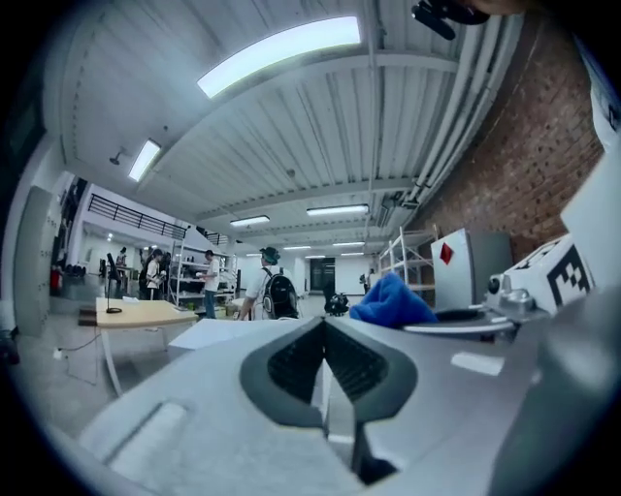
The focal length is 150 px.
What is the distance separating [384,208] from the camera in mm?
2699

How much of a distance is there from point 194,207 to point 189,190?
0.914m

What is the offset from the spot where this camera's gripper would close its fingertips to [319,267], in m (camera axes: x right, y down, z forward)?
(0.137, 0.716, 4.836)

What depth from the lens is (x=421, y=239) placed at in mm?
2186

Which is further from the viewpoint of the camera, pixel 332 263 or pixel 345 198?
pixel 332 263

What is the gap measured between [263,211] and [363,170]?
248.0 centimetres

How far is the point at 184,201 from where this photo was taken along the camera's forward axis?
2.647 m

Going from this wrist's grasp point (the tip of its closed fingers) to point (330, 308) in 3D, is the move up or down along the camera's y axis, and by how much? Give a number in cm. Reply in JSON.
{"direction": "down", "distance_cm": 138.7}

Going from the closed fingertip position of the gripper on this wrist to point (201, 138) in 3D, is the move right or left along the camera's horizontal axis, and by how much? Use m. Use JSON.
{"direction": "left", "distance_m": 1.429}

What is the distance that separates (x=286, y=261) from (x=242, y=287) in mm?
1943

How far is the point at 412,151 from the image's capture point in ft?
5.049

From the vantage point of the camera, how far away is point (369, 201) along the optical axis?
2845mm

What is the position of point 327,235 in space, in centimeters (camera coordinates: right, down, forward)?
(37.9, -30.6, 456.4)

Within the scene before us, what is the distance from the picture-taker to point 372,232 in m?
4.359

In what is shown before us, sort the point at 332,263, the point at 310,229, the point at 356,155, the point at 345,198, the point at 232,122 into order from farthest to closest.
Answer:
the point at 332,263 > the point at 310,229 > the point at 345,198 > the point at 356,155 > the point at 232,122

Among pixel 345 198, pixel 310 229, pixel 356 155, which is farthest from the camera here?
pixel 310 229

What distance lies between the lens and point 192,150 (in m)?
1.429

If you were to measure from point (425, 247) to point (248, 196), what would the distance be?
3681 mm

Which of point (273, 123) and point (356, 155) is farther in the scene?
point (356, 155)

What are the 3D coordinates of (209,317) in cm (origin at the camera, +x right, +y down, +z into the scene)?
(-253.5, 171.8, 281.1)

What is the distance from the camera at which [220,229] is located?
13.667 ft

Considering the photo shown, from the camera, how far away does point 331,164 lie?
195.6cm

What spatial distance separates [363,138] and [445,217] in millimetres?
1565

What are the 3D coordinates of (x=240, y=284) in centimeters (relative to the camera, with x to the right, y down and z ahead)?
(-275.6, 142.6, 488.8)

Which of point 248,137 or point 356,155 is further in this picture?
point 356,155

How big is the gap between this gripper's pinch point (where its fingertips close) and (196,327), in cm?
57.3

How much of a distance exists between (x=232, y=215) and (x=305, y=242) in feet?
7.659
